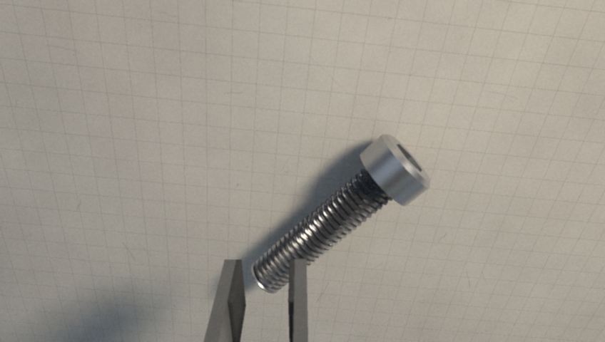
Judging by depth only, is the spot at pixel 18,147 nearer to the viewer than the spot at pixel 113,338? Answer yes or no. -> yes
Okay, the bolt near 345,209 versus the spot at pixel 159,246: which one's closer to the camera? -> the bolt near 345,209
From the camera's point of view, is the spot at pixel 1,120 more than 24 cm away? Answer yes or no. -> no
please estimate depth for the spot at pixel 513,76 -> 13.8 cm
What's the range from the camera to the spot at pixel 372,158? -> 13.4 cm
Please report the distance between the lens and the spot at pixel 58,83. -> 14.0 cm
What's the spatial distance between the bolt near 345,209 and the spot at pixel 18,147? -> 12.6 cm
